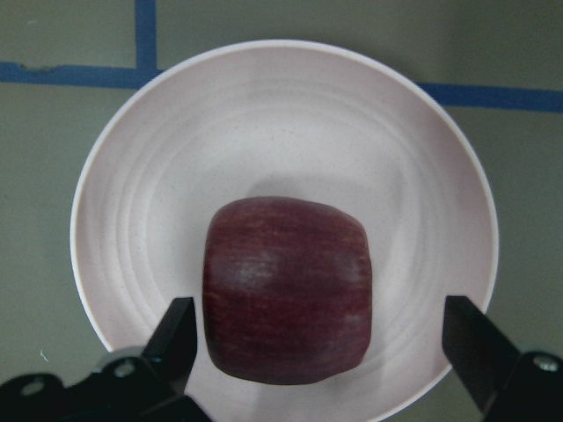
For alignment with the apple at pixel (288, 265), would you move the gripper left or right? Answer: Looks like left.
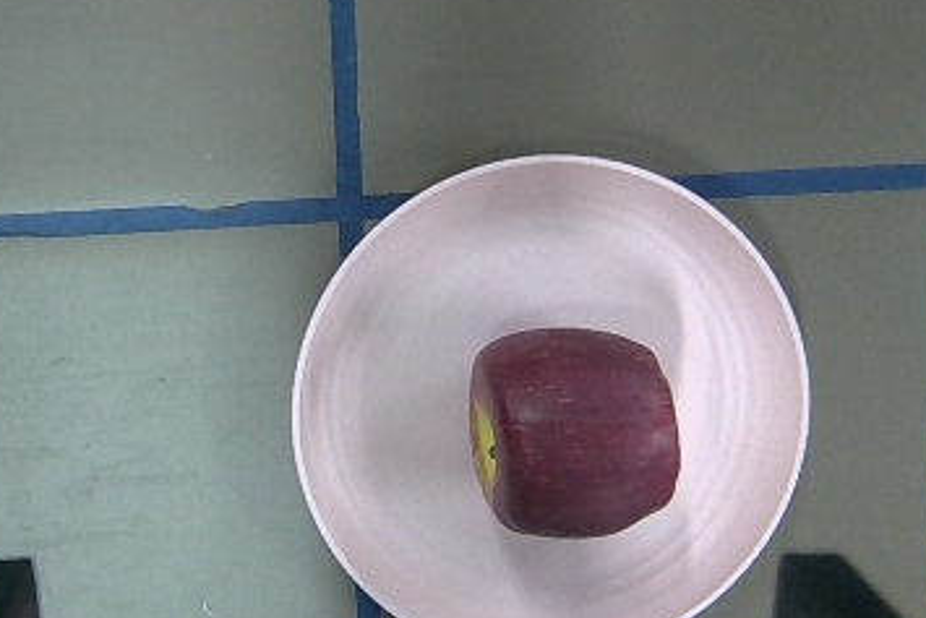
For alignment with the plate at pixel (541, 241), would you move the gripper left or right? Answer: Looks like right.
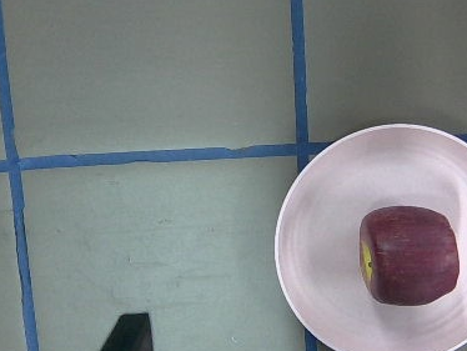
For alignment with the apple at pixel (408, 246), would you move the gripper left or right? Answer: Looks like right.
